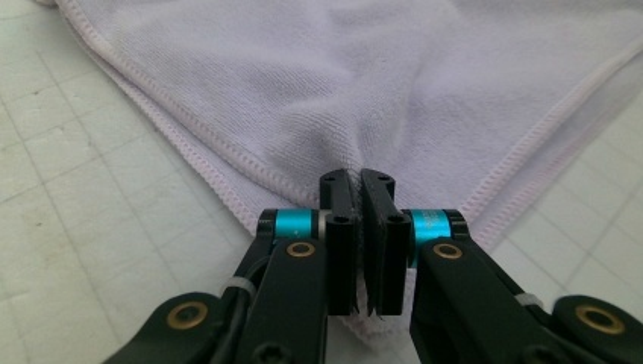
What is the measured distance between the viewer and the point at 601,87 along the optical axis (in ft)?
0.55

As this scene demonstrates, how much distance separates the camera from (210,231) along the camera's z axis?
11.0 cm

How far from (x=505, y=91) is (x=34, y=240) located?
0.19 meters

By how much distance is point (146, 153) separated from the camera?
124 mm

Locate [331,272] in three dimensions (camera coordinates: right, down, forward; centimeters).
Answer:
(0.3, 2.2, 7.8)

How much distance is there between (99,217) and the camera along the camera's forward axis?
109mm

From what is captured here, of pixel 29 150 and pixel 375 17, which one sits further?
pixel 375 17

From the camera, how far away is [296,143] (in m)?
0.11

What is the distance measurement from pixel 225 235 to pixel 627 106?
0.656ft

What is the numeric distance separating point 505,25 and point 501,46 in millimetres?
21

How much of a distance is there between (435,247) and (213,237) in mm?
72

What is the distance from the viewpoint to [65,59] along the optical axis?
14.8 cm

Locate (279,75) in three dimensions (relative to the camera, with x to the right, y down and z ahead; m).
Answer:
(-0.016, -0.042, 0.130)

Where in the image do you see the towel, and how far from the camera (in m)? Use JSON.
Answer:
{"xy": [364, 97], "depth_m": 0.119}

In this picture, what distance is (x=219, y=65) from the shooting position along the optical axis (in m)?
0.13

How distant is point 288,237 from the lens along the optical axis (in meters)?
0.08

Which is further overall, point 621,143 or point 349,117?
point 621,143

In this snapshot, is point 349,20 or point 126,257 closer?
point 126,257
